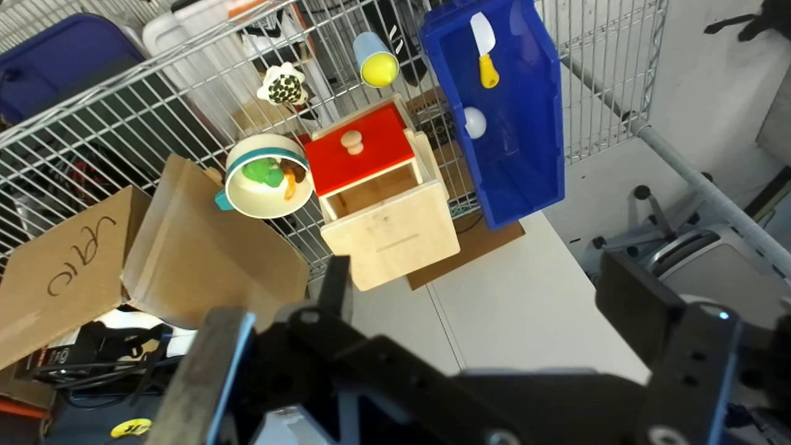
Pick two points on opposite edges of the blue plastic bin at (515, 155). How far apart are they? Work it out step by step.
Real size ~ 13.5 cm
Opposite edges: (455, 122), (560, 84)
Size in the image = sqrt((560 - 455)**2 + (122 - 84)**2) = 112 px
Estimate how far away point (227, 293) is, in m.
0.661
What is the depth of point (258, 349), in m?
0.110
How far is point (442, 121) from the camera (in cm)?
73.3
